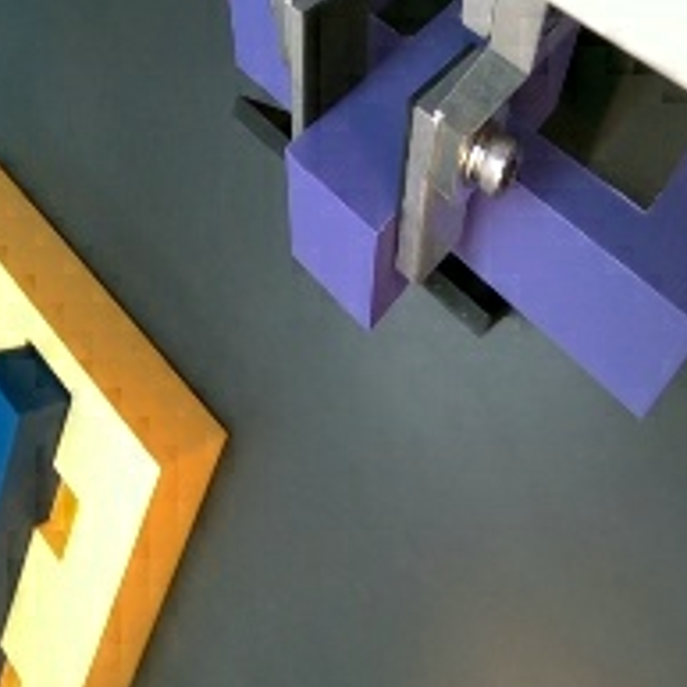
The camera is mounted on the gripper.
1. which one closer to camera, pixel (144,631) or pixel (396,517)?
Pixel (396,517)
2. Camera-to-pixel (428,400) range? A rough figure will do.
Roughly 0.25 m
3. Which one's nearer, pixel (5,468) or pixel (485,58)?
Pixel (485,58)
